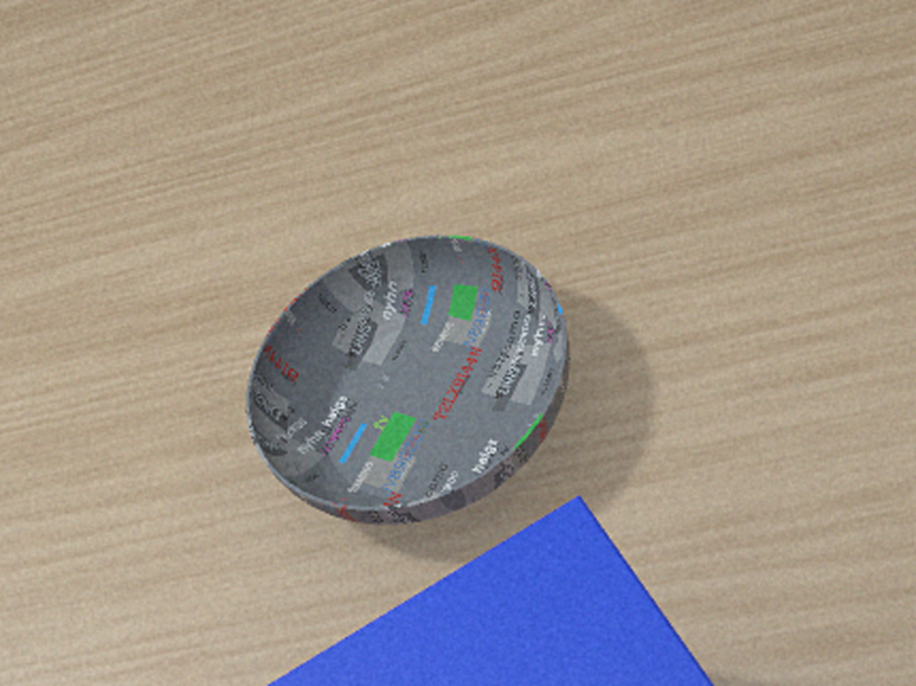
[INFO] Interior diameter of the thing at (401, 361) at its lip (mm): 101 millimetres
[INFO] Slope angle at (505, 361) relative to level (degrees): 1°
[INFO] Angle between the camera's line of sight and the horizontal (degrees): 49°
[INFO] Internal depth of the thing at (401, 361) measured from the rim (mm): 24 millimetres
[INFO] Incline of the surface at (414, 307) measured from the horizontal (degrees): 34°
